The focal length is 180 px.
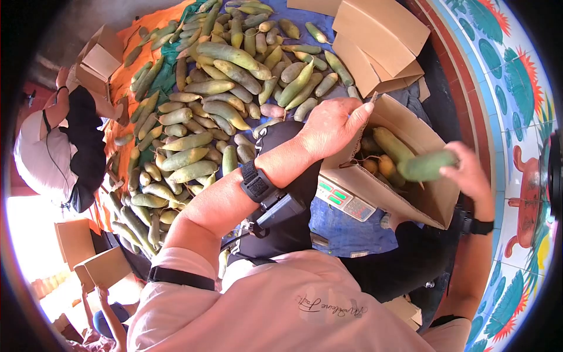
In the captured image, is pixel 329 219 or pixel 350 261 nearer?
pixel 329 219

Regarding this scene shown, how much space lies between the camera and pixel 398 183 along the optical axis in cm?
50.6

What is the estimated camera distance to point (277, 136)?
0.938 feet

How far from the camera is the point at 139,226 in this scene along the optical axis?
0.579 meters

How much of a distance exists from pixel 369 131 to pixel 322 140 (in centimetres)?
33.9

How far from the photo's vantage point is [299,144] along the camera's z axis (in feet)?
0.774

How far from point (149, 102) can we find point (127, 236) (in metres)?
0.676

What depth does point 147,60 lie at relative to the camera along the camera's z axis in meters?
0.697

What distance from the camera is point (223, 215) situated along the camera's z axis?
235 mm

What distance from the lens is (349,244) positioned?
30.06 inches

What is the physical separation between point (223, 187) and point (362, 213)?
0.660m

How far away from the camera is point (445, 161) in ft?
0.824

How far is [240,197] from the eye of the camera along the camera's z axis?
234 mm

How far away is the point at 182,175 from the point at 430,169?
0.777 meters

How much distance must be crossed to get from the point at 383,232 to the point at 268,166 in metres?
0.808

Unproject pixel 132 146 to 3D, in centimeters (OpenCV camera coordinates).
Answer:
(-82.7, -15.4, 70.0)

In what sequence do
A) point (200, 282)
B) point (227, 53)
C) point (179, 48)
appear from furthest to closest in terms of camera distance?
point (179, 48) → point (227, 53) → point (200, 282)

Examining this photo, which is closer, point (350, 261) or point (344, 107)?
point (344, 107)

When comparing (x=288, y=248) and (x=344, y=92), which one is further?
(x=344, y=92)

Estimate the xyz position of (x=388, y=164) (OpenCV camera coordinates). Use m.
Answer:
(0.300, -0.031, 0.471)

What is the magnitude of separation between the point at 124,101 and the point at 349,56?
1.292m

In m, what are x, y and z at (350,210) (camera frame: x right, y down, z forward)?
(0.275, 0.152, 0.735)

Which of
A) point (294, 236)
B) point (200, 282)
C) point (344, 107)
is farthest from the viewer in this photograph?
point (294, 236)
